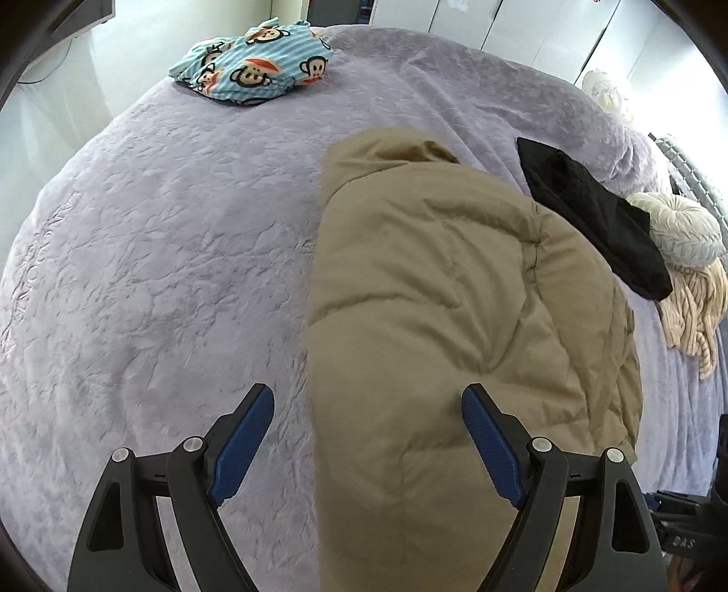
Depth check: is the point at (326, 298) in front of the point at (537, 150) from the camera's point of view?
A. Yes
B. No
A.
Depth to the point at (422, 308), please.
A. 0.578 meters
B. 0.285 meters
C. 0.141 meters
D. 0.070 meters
C.
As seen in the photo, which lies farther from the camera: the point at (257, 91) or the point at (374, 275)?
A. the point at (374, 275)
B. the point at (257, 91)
B.
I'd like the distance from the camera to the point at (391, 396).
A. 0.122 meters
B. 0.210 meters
A.
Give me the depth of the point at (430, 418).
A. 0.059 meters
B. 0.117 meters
B.
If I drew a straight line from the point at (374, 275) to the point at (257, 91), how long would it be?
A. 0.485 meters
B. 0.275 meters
A.
